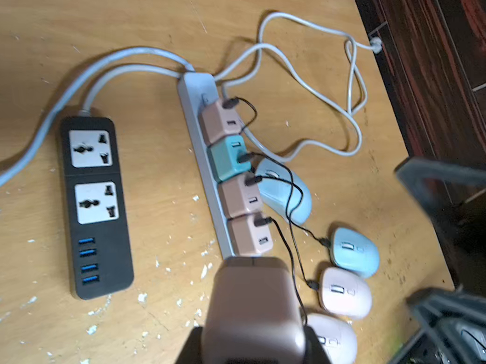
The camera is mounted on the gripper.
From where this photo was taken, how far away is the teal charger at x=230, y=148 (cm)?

It's roughly 34.7 cm from the lens.

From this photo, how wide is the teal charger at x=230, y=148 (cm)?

Around 4.2 cm across.

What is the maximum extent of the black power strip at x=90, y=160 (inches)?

About 6.2 in, I think.

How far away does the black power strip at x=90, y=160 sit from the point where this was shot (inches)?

11.8 in, roughly.

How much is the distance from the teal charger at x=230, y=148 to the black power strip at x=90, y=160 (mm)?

They're about 140 mm apart.

